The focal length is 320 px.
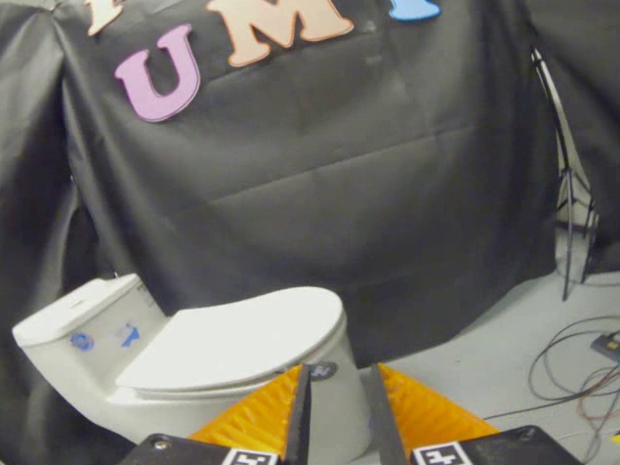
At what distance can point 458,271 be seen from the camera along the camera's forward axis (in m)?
0.845

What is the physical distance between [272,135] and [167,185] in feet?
1.124

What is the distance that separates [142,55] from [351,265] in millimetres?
1024

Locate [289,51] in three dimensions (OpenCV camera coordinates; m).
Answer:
(-0.072, -0.567, 0.726)

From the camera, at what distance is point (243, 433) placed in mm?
83

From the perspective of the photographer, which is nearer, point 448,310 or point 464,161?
point 464,161

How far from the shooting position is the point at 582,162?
738 mm

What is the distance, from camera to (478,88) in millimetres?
682

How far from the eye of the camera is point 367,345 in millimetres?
902

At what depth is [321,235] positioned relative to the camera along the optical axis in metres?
0.824

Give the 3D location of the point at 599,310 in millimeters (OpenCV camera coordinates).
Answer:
(921, 299, 649)

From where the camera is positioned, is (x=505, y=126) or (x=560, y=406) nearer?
(x=560, y=406)

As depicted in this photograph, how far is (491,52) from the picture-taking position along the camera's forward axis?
0.662 metres

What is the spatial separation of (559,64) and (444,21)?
42.9 cm

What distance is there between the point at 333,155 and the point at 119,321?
66.8 centimetres

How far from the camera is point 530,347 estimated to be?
0.691 m

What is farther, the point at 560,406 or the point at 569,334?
the point at 569,334
